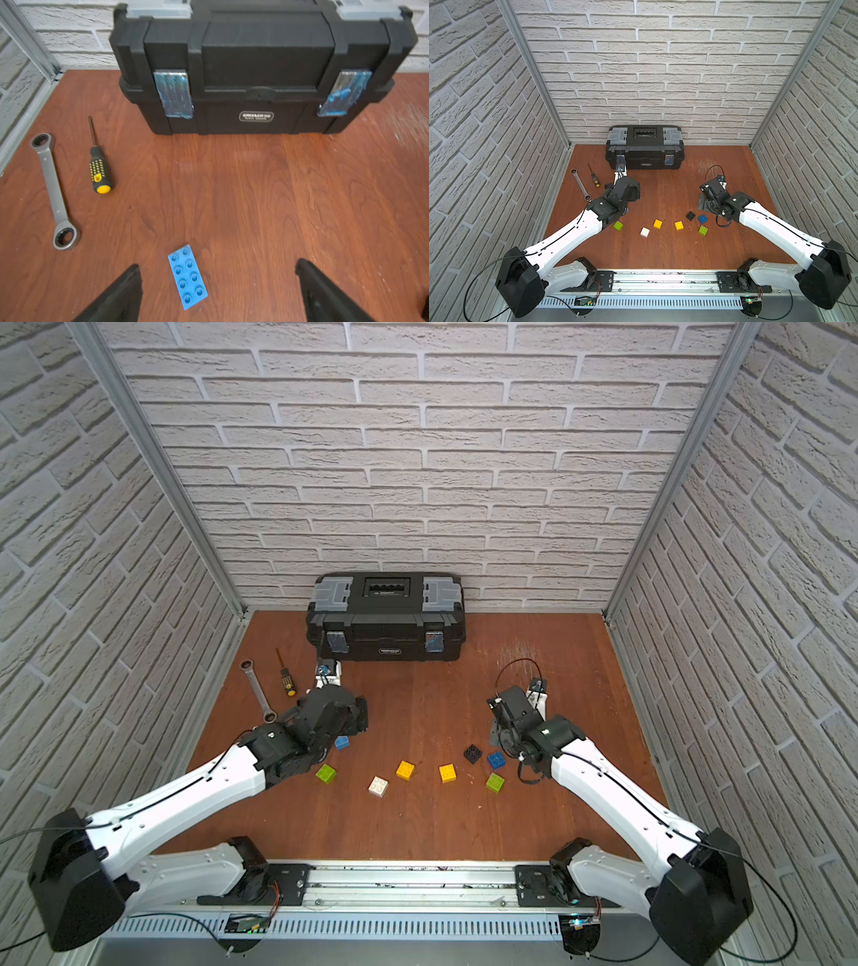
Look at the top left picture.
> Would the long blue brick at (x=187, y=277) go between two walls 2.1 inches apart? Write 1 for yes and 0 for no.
1
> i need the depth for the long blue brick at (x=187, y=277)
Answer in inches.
9.0 inches
